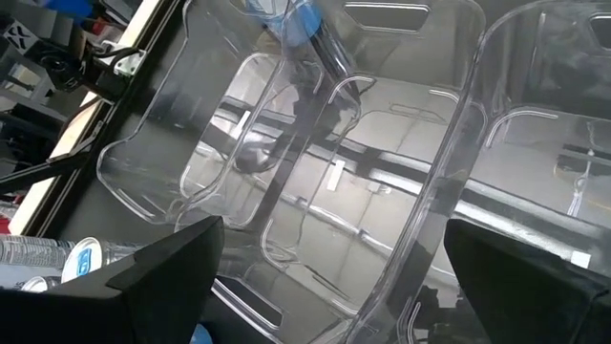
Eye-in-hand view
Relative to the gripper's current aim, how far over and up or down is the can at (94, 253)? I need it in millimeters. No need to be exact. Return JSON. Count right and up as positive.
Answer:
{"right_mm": -190, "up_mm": -99}
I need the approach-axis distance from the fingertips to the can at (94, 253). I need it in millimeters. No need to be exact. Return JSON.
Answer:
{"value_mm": 123}
